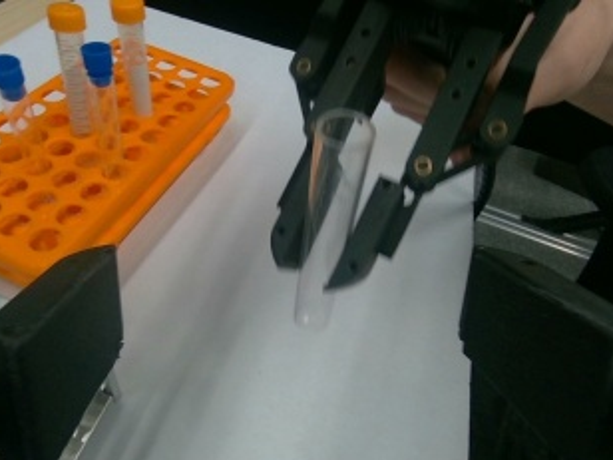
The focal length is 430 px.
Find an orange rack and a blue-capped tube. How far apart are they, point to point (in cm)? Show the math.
Orange rack: pixel (16, 210), depth ≈ 25.8 cm
Blue-capped tube: pixel (98, 62), depth ≈ 23.0 cm
Gap across the image ≈ 9.7 cm
Depth gap = 25.8 - 23.0 = 2.8 cm
Total distance = sqrt(gap across the image^2 + depth gap^2) = sqrt(9.7^2 + 2.8^2) = 10.1 cm
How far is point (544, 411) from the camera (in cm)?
7.2
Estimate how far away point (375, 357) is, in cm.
28.2
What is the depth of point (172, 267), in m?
0.305
